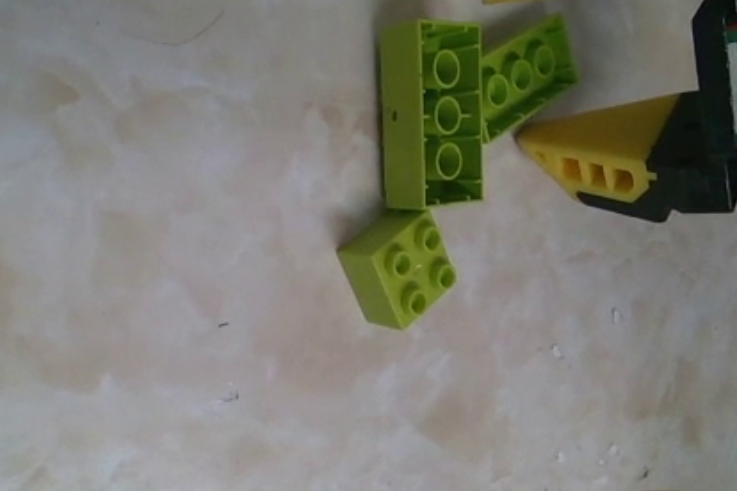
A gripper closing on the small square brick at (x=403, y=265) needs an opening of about 1.4 in.
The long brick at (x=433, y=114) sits 9.5 in from the camera.
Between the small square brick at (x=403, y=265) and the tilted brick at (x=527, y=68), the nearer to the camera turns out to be the small square brick.
